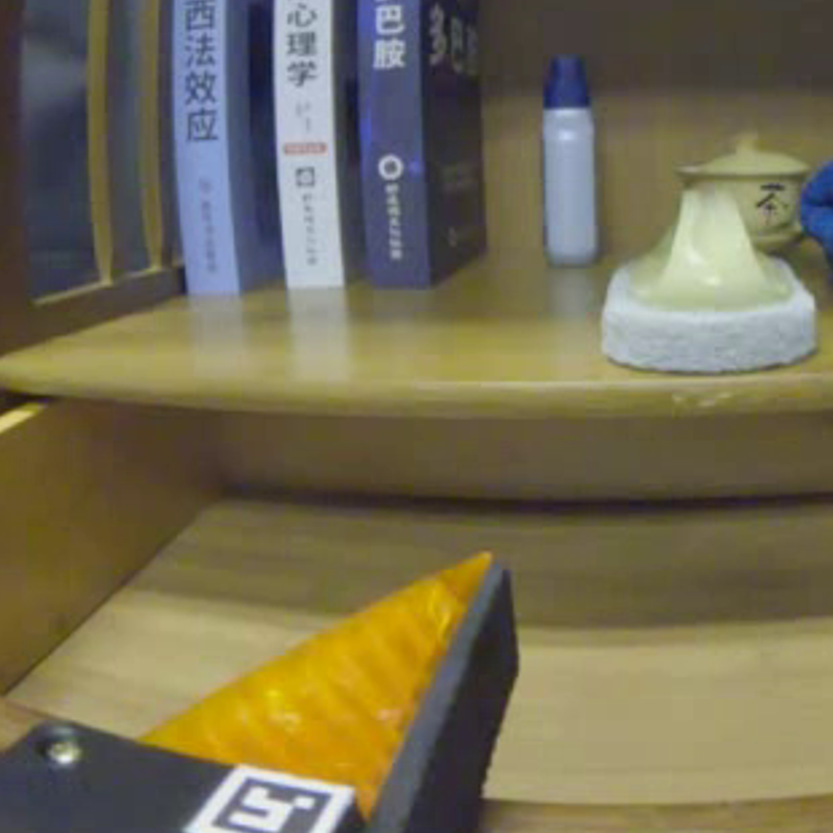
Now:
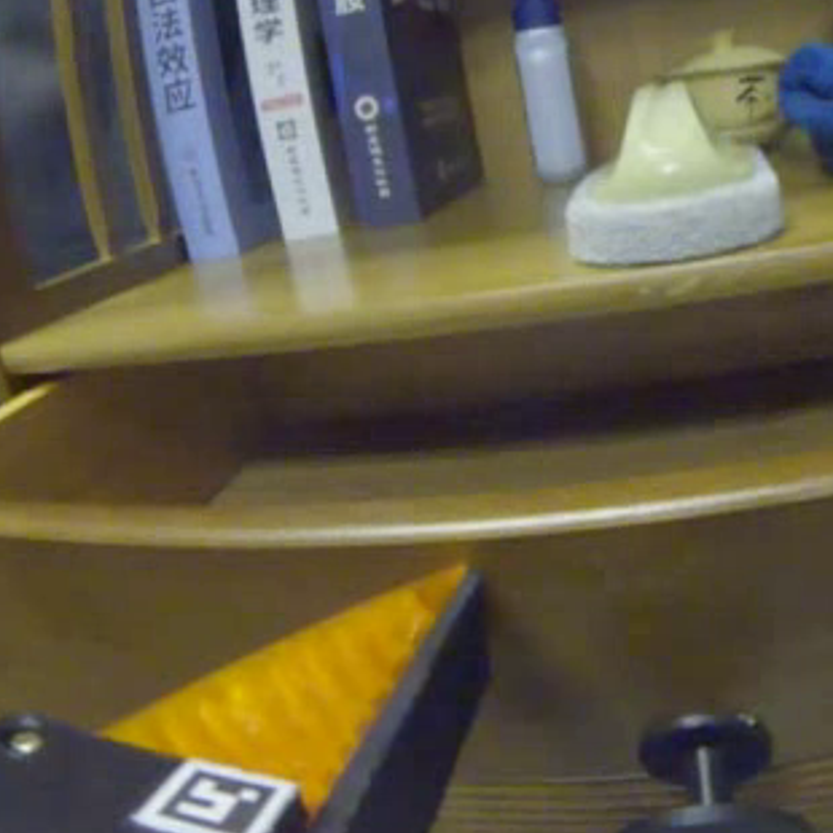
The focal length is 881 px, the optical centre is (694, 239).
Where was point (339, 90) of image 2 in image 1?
[365, 144]
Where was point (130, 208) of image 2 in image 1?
[135, 229]
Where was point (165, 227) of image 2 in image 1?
[167, 255]
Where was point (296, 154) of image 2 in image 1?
[312, 202]
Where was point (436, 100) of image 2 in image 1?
[457, 166]
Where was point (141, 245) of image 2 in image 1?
[142, 272]
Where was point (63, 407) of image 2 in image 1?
[48, 430]
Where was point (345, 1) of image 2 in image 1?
[384, 55]
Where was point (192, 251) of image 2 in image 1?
[191, 285]
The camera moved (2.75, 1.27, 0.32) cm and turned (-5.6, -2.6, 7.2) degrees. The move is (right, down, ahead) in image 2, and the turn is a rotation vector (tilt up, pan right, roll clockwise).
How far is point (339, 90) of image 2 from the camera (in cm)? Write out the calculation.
Match in image 1: (365, 144)
Lens distortion: too large to triangulate
Depth by eye: about 43.9 cm
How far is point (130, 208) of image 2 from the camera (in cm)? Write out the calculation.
Match in image 1: (135, 229)
Lens distortion: too large to triangulate
Depth by eye: about 39.3 cm
